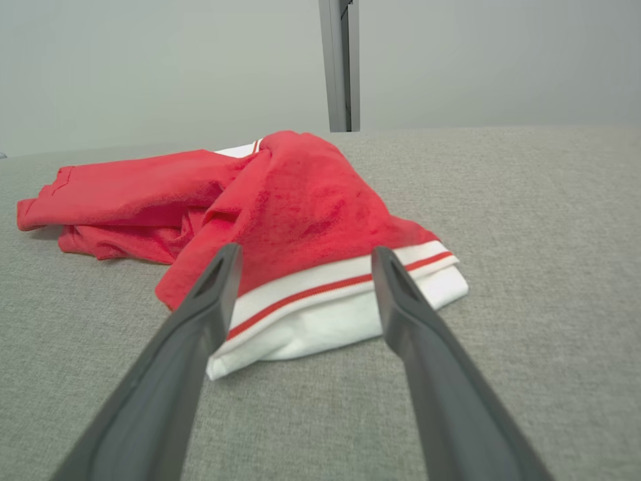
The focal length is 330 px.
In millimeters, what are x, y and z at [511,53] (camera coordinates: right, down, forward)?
(325, -318, 550)

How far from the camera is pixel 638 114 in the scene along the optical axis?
1.836 ft

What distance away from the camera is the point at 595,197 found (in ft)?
0.771

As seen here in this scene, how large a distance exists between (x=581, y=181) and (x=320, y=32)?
0.508 metres

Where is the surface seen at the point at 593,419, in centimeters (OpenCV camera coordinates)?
(11.0, 7.2, 13.0)

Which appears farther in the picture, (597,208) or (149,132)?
(149,132)

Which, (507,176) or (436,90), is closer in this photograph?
(507,176)

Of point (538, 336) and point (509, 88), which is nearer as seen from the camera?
point (538, 336)

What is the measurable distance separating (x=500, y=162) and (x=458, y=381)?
27.7 cm

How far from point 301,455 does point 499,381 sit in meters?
0.091

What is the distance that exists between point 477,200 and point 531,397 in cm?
14.3

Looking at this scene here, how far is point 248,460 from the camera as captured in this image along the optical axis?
0.428 feet

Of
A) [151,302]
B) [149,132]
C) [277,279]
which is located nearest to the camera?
[277,279]

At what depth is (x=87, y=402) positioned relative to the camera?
0.501 feet

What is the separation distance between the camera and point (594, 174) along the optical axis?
0.858 feet

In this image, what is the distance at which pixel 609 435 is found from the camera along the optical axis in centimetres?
12.5

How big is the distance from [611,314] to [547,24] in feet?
1.854

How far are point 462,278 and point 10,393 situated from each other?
24.6 cm

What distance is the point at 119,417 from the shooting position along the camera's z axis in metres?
0.055

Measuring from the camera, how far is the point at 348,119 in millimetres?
685

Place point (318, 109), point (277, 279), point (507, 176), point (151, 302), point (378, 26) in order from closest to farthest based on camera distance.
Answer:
point (277, 279) < point (151, 302) < point (507, 176) < point (378, 26) < point (318, 109)

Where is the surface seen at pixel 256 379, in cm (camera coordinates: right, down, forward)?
(-3.0, 6.6, 15.4)

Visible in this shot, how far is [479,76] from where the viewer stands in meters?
0.582
